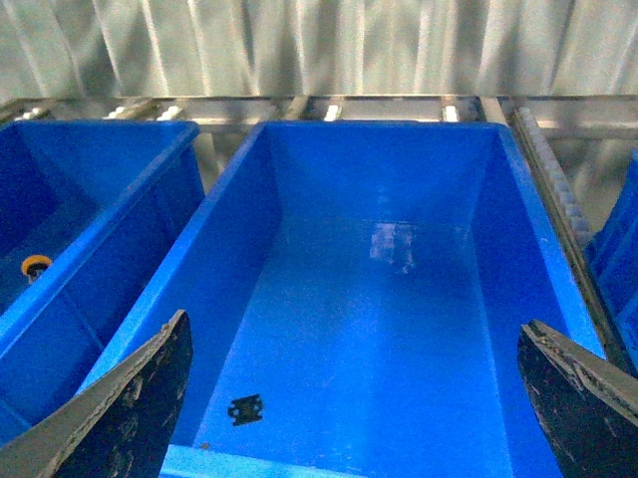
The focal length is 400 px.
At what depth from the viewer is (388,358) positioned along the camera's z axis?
0.474 metres

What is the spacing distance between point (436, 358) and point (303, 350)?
6.27 inches

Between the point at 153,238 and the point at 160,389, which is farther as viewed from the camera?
the point at 153,238

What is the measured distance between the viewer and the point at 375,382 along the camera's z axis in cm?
44.8

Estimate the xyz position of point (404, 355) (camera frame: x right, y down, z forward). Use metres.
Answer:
(0.102, 0.134, 0.477)

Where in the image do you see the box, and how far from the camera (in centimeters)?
[379,300], 55.0 centimeters

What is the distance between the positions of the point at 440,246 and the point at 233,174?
0.340 metres

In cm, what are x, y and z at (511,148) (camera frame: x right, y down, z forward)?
(26.0, -12.8, 53.3)

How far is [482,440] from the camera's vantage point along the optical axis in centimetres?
38.9

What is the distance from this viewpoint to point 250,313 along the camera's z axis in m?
0.541

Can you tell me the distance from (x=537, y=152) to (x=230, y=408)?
2.295 feet

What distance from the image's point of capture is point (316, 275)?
23.48 inches

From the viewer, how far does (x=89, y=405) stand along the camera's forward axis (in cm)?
6.8

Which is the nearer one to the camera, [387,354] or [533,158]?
[387,354]

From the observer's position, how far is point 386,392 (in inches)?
17.20

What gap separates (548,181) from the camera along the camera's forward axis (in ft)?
2.137

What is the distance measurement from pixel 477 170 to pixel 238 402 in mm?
477

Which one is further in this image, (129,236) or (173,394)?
(129,236)
